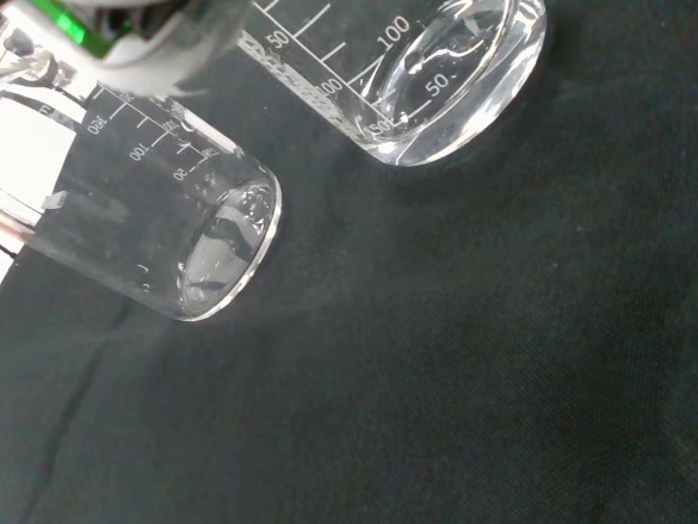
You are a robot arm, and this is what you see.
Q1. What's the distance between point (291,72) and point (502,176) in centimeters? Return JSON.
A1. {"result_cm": 6}

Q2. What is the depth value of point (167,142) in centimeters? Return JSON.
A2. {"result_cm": 23}

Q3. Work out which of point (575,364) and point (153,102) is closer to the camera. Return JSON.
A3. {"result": "point (575,364)"}

